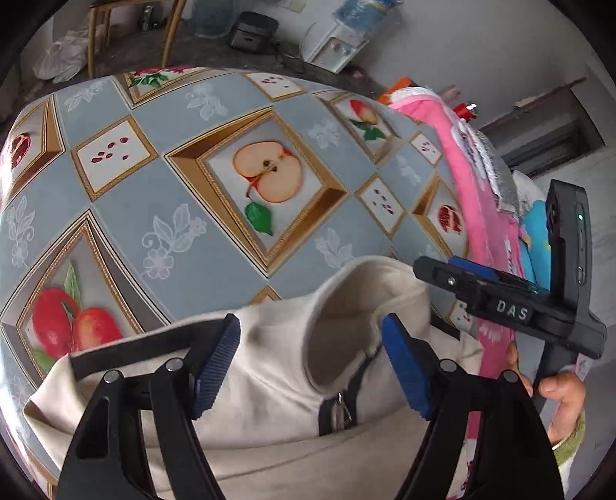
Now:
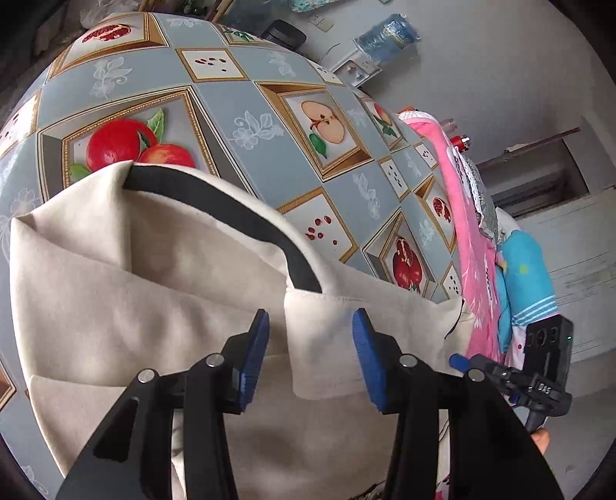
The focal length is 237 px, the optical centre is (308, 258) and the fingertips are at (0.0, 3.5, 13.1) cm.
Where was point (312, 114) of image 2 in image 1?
[250, 167]
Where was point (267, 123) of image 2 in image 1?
[183, 222]
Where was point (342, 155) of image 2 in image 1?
[299, 214]
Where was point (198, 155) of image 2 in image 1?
[117, 312]
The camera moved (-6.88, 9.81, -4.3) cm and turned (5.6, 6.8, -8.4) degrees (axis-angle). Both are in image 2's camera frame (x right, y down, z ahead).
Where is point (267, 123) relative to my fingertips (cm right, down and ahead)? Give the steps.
In image 1: (183, 222)
Lens distortion: large, but it mostly cancels out here
With the camera's turn undone = (183, 222) rotated by (-5.6, -6.8, 8.4) degrees = (152, 223)
Parallax in x = 152 - 267 = -115 px
Pixels from centre = 152 - 308 = -156 px
Depth = (focal length × move right - pixels from centre × move ahead) / parallax = (237 × (-6.88) - (-156) × (-4.3)) / (-115) = (-1630.56 - 670.8) / (-115) = -2301.36 / (-115) = 20.0 cm
Right of the camera ≈ -3.9 cm
Down from the camera ≈ -13.1 cm
Offset = (right, down, depth) - fingertips = (-3.9, -13.1, 20.0) - (0.0, 3.5, 13.1) = (-3.9, -16.6, 6.9) cm
Between the fingers? no
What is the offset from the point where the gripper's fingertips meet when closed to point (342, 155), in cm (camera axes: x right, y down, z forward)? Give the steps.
In image 1: (299, 214)
Lens distortion: too large to triangulate
Depth ≈ 25.4 cm
Right of the camera ≈ 4.0 cm
Down from the camera ≈ -12.0 cm
Offset = (right, down, depth) - fingertips = (4.0, -12.0, 25.4) - (0.0, 3.5, 13.1) = (4.0, -15.5, 12.3) cm
Between the fingers? no
